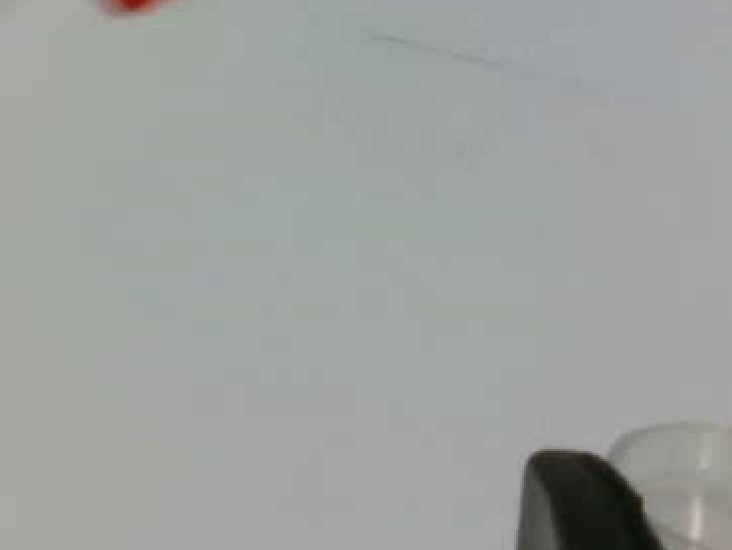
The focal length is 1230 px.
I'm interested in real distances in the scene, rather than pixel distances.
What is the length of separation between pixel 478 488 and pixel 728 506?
2.043ft

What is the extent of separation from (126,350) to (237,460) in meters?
0.110

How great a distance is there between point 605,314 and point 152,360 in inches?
13.53

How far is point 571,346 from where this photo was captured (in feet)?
2.167

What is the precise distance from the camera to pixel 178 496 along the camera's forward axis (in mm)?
899

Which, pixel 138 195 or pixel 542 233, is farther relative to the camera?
pixel 138 195

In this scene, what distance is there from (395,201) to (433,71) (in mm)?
82

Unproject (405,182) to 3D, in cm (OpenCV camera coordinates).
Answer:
(2.1, -5.0, 67.1)

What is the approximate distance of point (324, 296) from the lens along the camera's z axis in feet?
2.421

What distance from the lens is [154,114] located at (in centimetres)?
74.5

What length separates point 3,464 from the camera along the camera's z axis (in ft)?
3.299

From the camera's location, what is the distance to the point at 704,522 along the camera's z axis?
12.6 centimetres

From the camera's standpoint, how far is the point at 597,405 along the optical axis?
668mm

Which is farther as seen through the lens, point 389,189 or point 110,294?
point 110,294

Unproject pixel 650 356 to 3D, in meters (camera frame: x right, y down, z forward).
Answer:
(0.142, 0.041, 0.639)

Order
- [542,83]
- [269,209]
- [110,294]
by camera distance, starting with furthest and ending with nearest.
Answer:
[110,294], [269,209], [542,83]

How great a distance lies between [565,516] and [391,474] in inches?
26.77

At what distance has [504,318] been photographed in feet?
2.214

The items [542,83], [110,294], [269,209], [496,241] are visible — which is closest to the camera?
[542,83]

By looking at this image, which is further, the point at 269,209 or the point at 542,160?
the point at 269,209

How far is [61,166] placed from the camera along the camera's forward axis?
81.0 centimetres

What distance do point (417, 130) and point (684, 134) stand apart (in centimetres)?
13.9

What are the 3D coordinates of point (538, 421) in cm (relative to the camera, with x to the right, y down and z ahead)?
(9.5, 8.1, 69.3)
